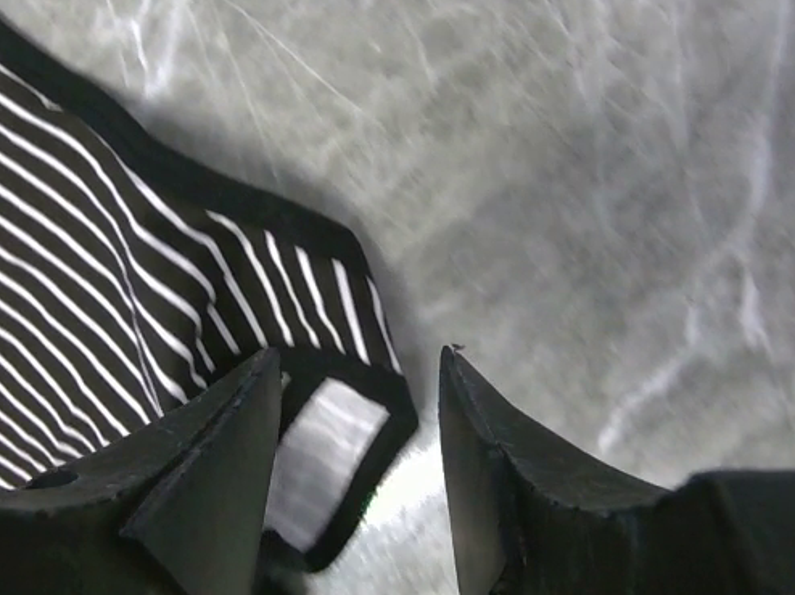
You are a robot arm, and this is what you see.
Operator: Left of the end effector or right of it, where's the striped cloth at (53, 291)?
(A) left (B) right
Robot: A
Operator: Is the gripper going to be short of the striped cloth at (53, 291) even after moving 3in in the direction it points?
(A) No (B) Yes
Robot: A
